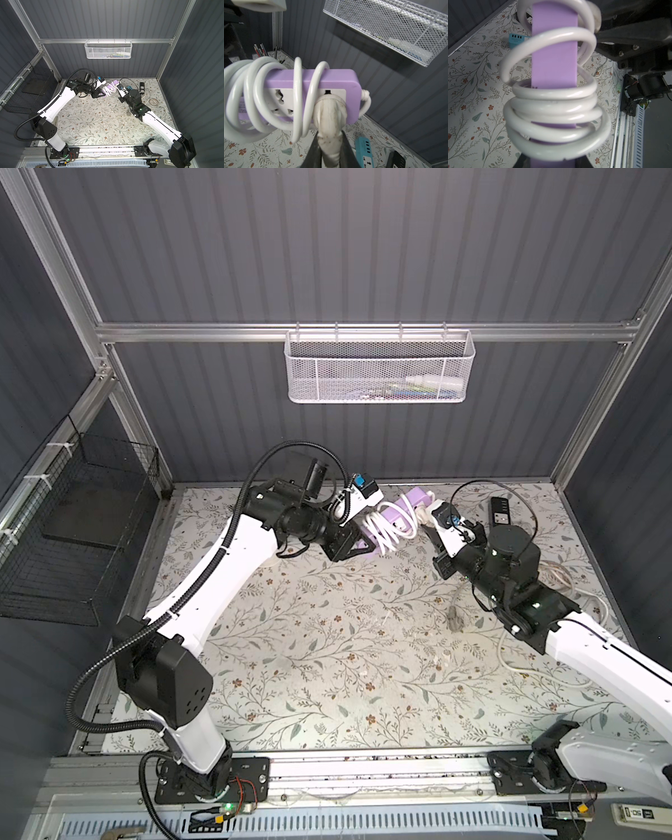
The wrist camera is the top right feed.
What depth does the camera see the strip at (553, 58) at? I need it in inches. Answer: 2.4 inches
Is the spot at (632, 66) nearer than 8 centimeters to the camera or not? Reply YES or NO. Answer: NO
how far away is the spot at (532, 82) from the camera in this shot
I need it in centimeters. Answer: 6.0 centimeters
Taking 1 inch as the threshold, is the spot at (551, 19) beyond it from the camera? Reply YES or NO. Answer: YES
